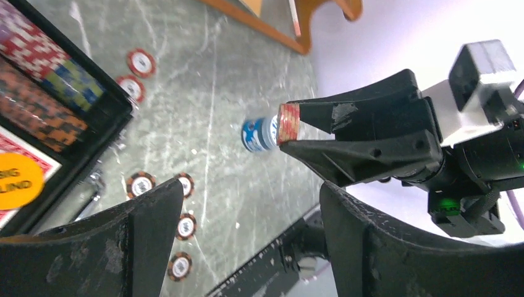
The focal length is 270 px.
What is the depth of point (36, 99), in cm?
23.9
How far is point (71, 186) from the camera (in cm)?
26.4
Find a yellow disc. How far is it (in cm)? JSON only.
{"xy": [20, 170], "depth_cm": 23.6}
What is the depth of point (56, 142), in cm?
25.2
